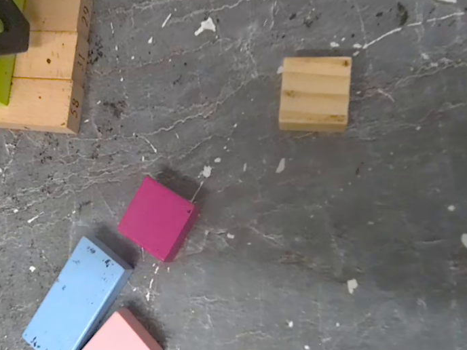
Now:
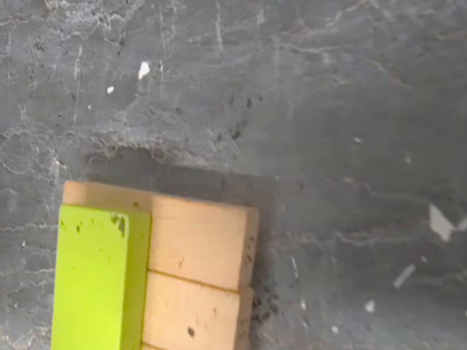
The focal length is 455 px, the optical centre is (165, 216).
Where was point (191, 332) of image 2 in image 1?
[48, 61]
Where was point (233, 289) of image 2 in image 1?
[74, 31]
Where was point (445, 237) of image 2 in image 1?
out of view
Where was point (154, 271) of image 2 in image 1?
[26, 30]
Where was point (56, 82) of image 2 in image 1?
out of view
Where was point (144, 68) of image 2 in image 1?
out of view
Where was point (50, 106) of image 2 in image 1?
out of view
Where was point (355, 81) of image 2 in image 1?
out of view
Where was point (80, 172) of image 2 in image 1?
out of view
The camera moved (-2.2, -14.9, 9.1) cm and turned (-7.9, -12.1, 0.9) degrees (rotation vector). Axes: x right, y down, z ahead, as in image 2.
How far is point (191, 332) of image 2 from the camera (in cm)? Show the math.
Match in image 1: (48, 61)
Lens distortion: small, but non-square pixels can throw off triangulation
Depth ~ 15.3 cm
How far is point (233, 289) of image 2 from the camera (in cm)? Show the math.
Match in image 1: (74, 31)
Lens distortion: small, but non-square pixels can throw off triangulation
Depth ~ 14.5 cm
